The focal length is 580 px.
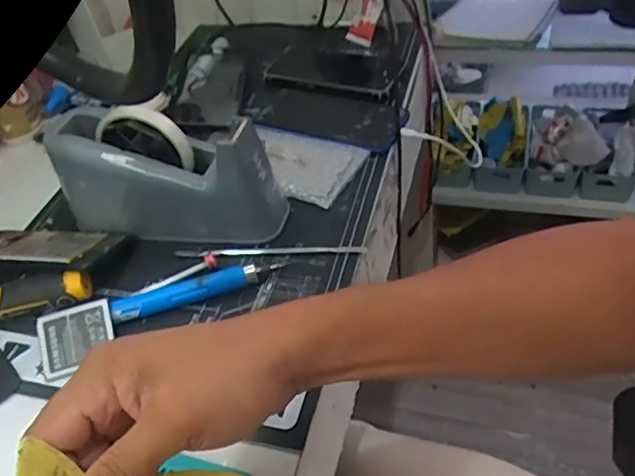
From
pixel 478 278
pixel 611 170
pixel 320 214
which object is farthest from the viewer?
pixel 611 170

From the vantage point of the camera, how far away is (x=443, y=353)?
1.024ft

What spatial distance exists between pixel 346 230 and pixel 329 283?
0.175 feet

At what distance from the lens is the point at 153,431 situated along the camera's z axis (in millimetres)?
236

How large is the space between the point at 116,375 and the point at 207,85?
0.491m

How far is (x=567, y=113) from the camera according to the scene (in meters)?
1.184

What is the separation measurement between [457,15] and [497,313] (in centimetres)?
109.1

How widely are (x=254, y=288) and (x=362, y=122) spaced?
0.772ft

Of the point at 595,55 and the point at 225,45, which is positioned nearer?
the point at 225,45

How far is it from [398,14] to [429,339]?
19.91 inches

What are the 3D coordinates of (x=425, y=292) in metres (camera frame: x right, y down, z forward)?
(0.058, 0.029, 0.311)

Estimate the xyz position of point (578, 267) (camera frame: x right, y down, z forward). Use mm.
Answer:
(141, 16, 311)

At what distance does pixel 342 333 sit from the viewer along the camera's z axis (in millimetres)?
292

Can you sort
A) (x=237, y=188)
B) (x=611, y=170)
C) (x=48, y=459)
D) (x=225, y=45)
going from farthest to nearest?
1. (x=611, y=170)
2. (x=225, y=45)
3. (x=237, y=188)
4. (x=48, y=459)

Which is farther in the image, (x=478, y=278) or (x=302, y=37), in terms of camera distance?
(x=302, y=37)

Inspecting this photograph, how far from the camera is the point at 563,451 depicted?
1106 millimetres

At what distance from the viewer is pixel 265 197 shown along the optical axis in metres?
0.486

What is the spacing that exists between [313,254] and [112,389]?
0.258 m

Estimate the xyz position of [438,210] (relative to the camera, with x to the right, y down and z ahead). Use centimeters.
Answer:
(27.8, -6.4, 132.2)

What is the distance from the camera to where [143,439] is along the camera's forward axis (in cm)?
23.7

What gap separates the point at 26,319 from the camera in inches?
18.90

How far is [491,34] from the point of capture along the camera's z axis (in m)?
1.299

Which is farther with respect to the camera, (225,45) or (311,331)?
(225,45)
